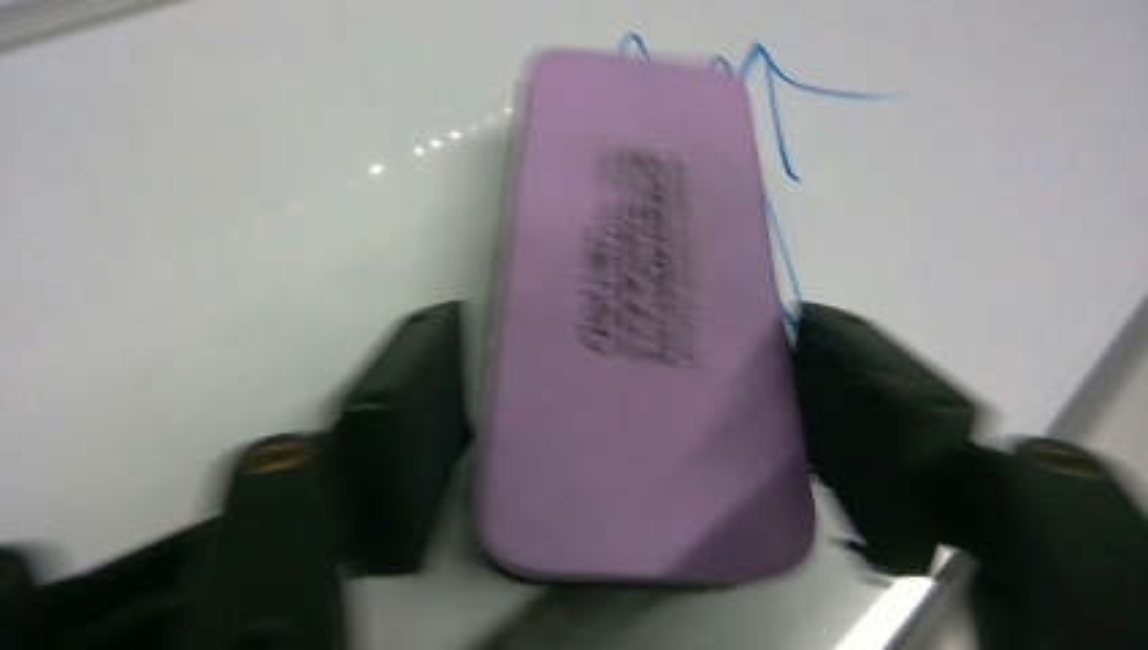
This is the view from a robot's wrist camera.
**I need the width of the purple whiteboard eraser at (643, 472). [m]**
about 0.05 m

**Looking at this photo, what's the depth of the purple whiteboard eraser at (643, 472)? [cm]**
about 8 cm

